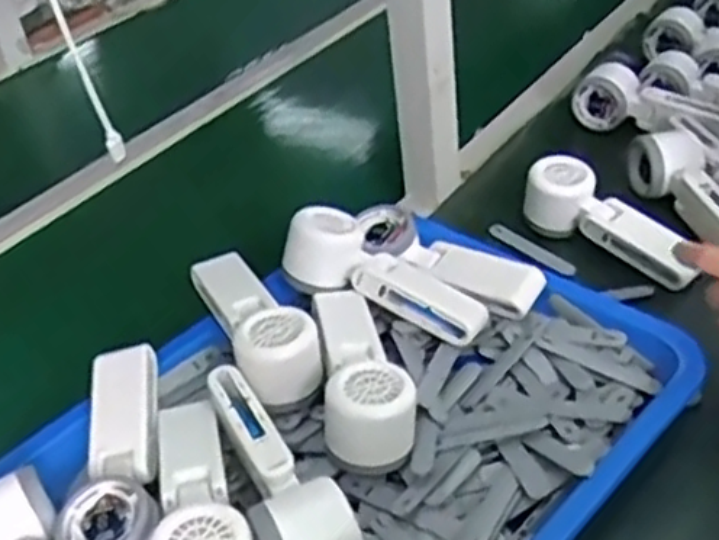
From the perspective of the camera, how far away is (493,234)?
81.7 centimetres

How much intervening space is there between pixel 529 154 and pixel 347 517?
0.514 m

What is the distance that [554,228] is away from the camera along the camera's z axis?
0.790 meters

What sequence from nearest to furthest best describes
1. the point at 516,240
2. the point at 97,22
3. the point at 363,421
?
the point at 363,421 < the point at 516,240 < the point at 97,22

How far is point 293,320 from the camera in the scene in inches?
24.33

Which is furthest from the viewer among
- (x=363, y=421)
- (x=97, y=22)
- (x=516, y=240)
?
(x=97, y=22)

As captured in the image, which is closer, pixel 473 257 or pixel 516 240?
pixel 473 257

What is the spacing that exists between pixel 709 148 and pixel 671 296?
0.570 ft

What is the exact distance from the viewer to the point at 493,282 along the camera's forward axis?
27.59 inches

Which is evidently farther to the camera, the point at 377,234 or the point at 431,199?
the point at 431,199

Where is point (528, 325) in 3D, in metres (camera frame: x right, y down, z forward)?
(0.128, 0.042, 0.671)

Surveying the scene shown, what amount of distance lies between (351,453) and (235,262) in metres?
0.217

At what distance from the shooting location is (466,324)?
2.148 feet

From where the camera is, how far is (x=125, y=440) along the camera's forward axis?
1.919 feet

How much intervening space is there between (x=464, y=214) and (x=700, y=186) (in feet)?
0.703

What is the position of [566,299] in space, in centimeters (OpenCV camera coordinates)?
(16.0, 2.3, 68.4)

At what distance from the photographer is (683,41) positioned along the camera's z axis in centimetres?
102.4

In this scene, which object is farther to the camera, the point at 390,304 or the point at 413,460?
the point at 390,304

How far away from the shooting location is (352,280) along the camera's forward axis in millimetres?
688

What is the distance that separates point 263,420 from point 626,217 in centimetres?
37.3

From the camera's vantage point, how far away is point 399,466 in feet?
1.896

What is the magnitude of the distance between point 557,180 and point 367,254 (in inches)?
7.55

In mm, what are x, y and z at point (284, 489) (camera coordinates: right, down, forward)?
(-45, 133, 538)
